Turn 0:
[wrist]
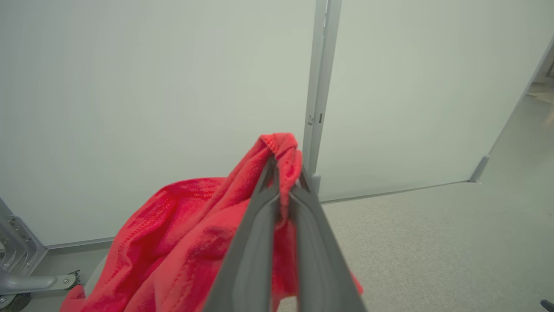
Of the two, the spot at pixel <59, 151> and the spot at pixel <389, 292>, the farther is the spot at pixel <59, 151>.
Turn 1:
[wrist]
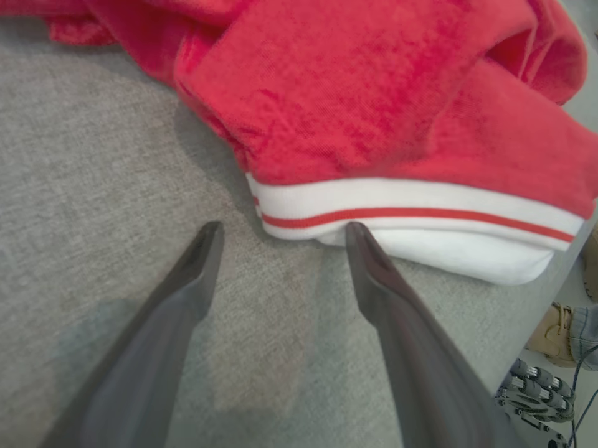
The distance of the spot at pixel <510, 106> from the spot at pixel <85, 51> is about 14.1 cm.
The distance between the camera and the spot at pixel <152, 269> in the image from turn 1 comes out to 8.5 cm.
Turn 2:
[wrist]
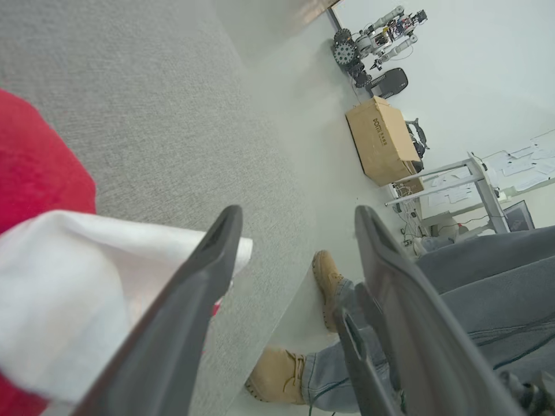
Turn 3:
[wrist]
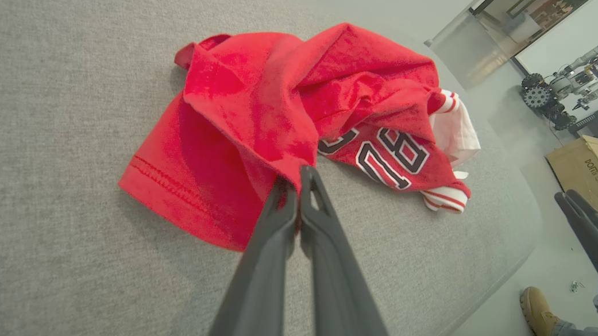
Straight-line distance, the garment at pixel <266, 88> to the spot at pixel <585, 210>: 37.1 cm.
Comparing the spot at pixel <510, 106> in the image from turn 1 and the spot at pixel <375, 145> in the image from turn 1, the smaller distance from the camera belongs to the spot at pixel <375, 145> in the image from turn 1.
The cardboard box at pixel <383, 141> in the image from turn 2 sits 202.6 cm from the camera.
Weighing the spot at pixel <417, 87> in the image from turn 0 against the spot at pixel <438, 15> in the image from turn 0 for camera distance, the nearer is the spot at pixel <438, 15> in the image from turn 0.
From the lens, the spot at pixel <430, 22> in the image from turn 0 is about 63.0 cm away.
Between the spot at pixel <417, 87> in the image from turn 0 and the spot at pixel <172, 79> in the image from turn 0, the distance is 79.4 cm.
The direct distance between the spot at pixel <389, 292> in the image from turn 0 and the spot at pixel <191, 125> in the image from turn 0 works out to 61.5 cm.
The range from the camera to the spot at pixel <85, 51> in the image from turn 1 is 8.7 cm.
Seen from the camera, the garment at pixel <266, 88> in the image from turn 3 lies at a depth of 15.7 cm.
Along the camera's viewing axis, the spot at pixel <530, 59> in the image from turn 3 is 337.3 cm out.
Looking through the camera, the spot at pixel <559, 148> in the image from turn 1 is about 11.9 cm away.
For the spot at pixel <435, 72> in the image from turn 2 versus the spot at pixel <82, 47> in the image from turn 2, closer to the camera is the spot at pixel <82, 47> in the image from turn 2.
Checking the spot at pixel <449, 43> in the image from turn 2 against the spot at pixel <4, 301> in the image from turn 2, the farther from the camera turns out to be the spot at pixel <449, 43> in the image from turn 2.
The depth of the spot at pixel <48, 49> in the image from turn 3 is 16.3 cm.
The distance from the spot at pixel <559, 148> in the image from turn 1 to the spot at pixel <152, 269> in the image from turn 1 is 15.1 cm.
